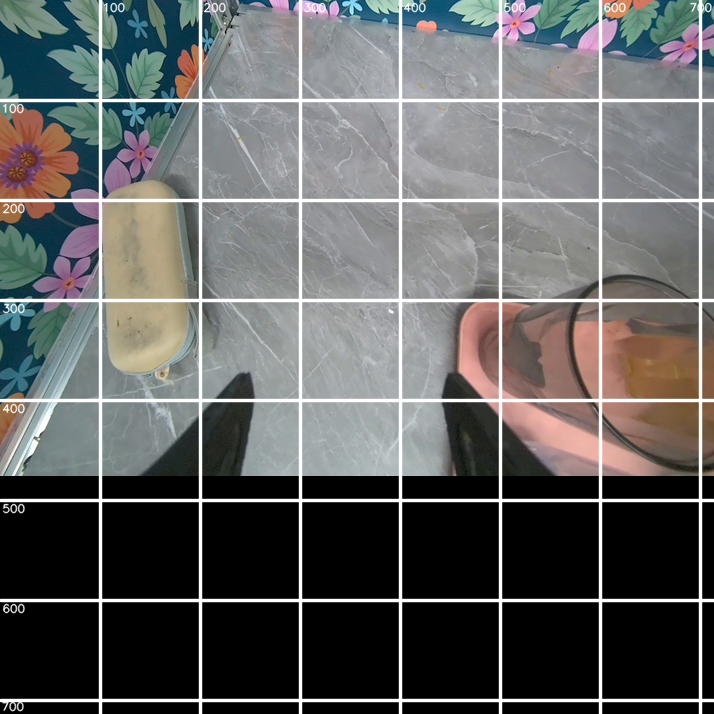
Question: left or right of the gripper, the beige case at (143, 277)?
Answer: Left, judging by the image.

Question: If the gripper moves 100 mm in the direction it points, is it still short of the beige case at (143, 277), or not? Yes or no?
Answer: yes

